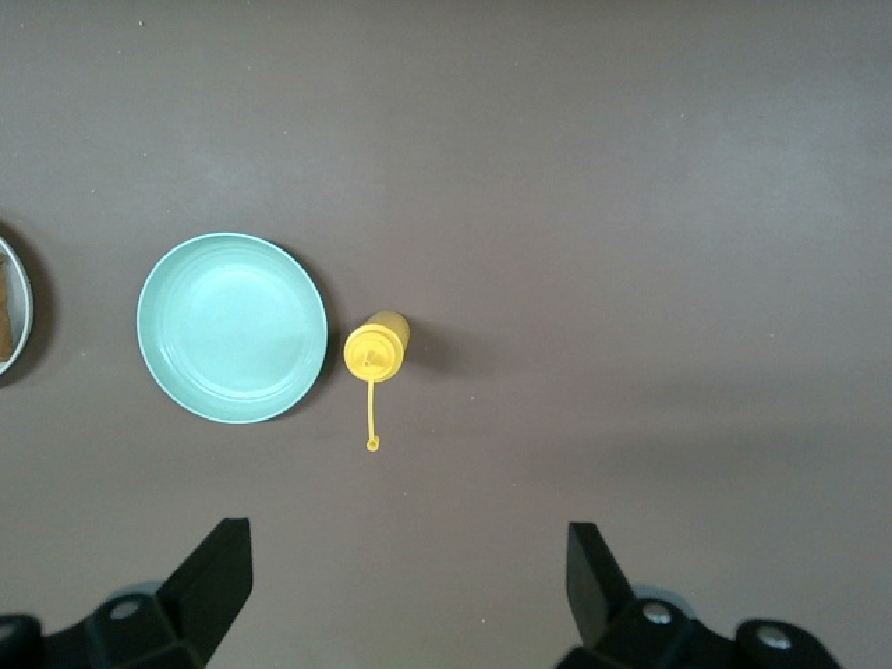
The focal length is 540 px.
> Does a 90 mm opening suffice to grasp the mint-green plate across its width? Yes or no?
no
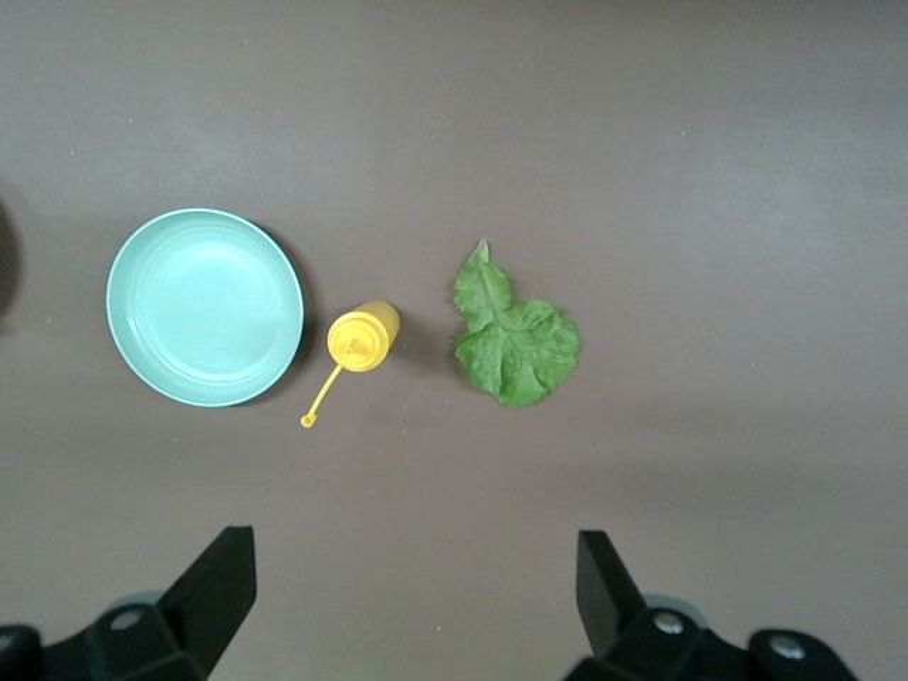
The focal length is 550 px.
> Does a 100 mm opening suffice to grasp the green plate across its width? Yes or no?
no
